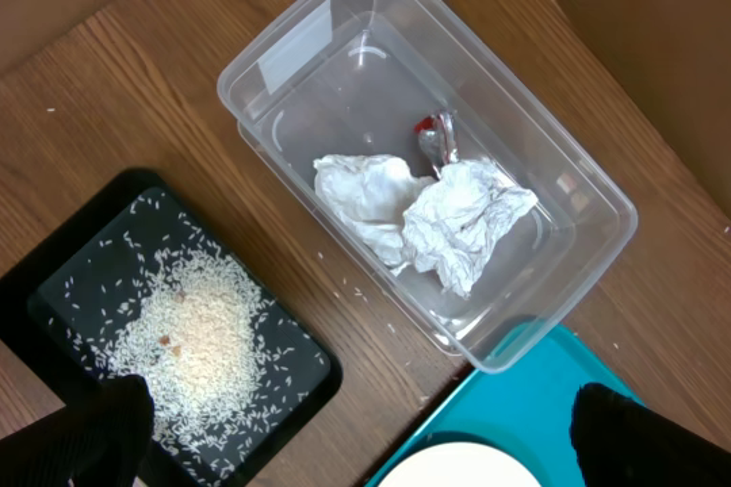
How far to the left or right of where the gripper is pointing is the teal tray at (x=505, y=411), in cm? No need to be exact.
14 centimetres to the right
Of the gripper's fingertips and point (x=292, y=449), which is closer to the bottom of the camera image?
point (x=292, y=449)
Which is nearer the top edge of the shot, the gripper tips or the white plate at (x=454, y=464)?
the gripper tips
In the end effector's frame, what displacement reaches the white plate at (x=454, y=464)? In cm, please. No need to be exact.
9 centimetres to the right; 30 centimetres down; 21 centimetres forward
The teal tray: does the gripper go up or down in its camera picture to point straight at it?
down
